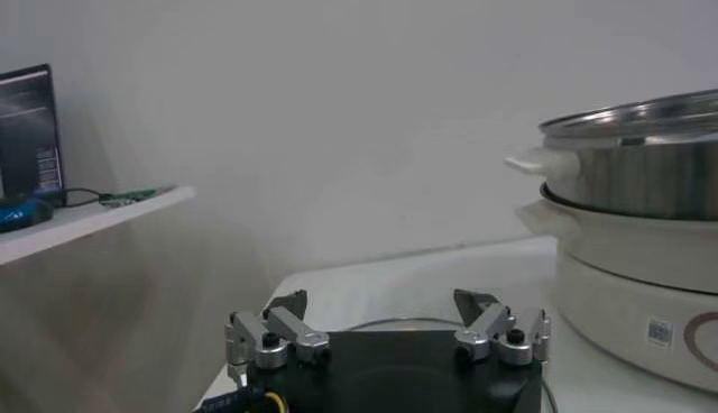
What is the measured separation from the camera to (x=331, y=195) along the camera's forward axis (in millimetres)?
714

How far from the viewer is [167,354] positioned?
826 mm

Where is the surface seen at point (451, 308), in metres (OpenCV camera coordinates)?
(0.123, 0.127, 0.493)

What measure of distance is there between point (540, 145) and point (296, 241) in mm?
486

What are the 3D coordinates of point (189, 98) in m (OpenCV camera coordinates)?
(-0.325, -0.218, 0.704)

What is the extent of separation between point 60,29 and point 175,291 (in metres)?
0.56

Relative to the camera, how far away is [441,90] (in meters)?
0.65

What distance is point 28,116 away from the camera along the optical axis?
2.181ft

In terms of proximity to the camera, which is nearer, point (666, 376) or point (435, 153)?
point (666, 376)

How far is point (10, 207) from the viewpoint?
42.7 cm

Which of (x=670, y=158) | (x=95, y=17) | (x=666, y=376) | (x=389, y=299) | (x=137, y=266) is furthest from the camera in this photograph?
(x=137, y=266)

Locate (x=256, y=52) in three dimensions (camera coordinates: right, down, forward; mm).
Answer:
(-188, -292, 673)

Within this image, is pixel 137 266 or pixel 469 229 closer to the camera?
pixel 469 229

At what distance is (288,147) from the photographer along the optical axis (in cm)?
70.2

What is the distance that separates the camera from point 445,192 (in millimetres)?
689

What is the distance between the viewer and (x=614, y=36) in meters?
0.60

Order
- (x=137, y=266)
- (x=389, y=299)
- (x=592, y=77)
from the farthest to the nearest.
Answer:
1. (x=137, y=266)
2. (x=592, y=77)
3. (x=389, y=299)

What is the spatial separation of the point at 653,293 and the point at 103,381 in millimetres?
1060

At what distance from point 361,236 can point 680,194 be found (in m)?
0.52

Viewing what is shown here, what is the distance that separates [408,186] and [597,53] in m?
0.38

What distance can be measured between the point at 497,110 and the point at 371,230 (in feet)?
1.03

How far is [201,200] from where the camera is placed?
743 mm

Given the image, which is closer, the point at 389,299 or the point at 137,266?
the point at 389,299
